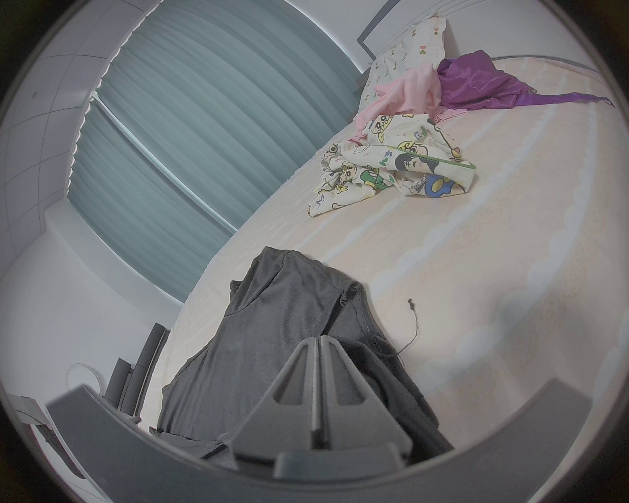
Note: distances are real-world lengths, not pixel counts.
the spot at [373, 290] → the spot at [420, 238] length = 2.3 inches.
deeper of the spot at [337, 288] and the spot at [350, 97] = The spot at [350, 97].
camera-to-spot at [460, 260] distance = 3.7 inches.
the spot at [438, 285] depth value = 3.8 inches.
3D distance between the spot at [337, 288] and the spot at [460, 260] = 3.8 inches.
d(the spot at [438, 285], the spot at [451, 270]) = 0.6 inches.
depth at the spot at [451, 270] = 3.7 inches.
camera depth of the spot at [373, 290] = 5.2 inches.
